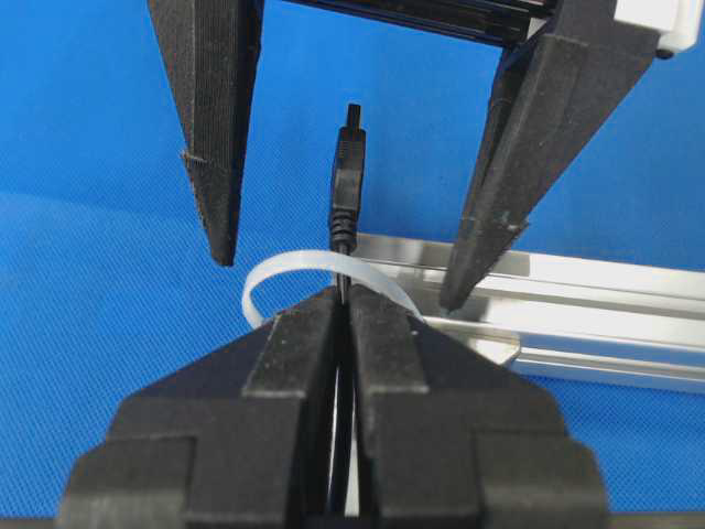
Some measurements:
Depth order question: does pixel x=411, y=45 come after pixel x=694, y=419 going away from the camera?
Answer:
Yep
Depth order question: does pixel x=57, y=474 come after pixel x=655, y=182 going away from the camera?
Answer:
Nope
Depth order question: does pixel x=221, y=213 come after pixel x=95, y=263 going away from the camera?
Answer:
Nope
